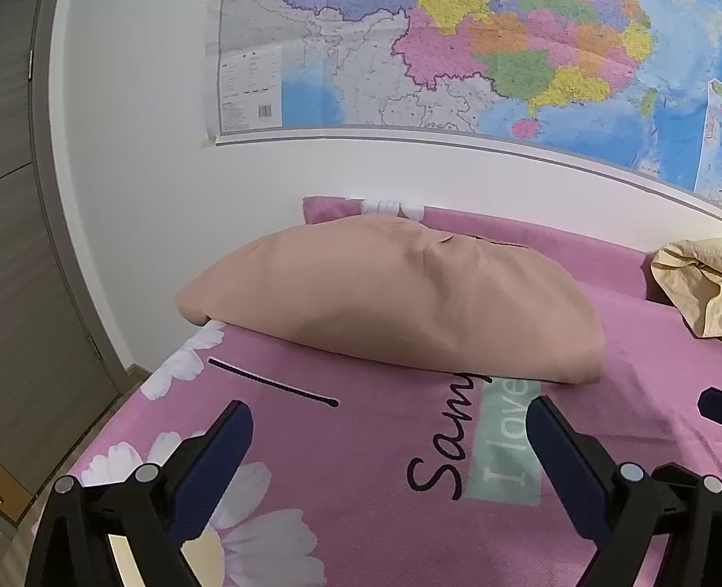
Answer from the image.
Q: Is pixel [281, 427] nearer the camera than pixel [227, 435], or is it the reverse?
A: Pixel [227, 435]
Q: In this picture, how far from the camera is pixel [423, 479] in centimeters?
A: Approximately 15.5 cm
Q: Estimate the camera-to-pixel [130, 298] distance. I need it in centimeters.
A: Approximately 77.2 cm
